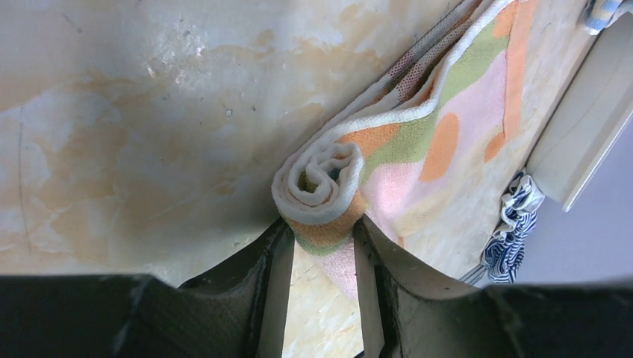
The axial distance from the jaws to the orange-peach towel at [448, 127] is 7.1 centimetres.
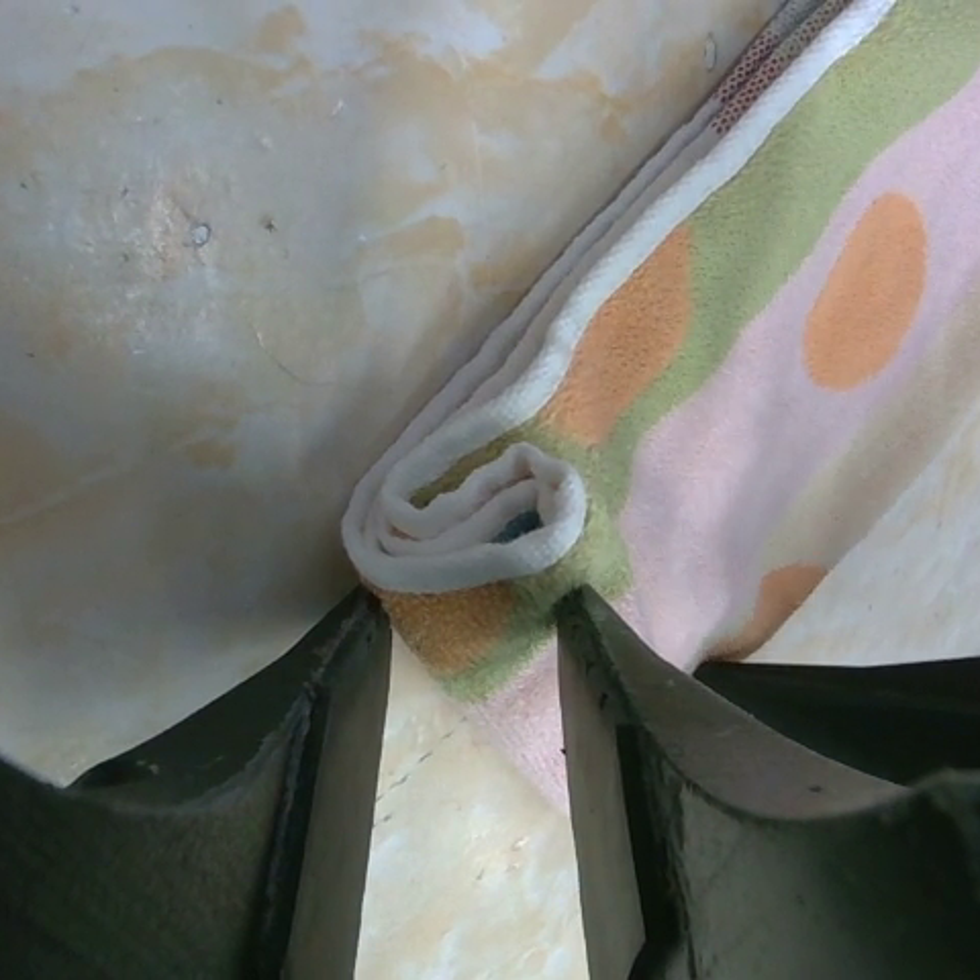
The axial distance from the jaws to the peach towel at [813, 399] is 7.3 centimetres.
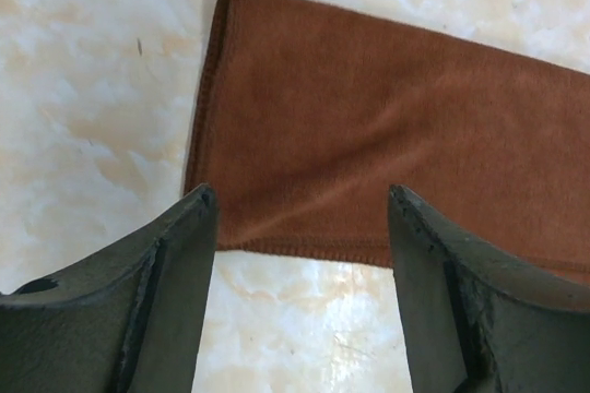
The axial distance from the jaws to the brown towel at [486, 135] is 11.9 centimetres.
